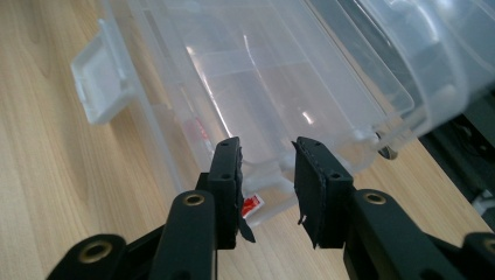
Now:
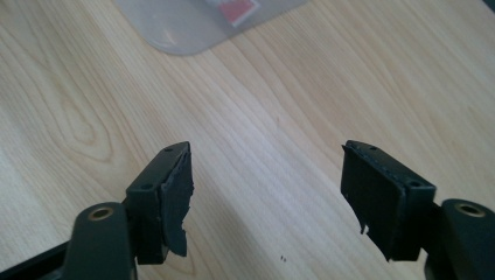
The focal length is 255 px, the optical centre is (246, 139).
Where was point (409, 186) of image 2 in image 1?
on the gripper
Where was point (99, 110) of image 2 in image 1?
out of view
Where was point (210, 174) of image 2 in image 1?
out of view
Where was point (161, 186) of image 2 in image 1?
on the gripper
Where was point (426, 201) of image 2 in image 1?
on the gripper
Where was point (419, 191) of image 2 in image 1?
on the gripper
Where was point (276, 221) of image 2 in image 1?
out of view
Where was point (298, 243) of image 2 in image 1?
out of view
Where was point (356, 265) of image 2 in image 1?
out of view
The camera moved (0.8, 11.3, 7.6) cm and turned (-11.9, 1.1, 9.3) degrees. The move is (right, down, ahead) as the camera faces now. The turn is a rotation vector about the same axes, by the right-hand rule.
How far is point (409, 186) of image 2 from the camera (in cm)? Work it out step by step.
Same point in image 1: it moves with the camera, so can't triangulate
Depth by eye: about 6.5 cm
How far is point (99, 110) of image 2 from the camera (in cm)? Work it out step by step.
Same point in image 1: out of view, so can't triangulate
Depth by eye: about 14.6 cm
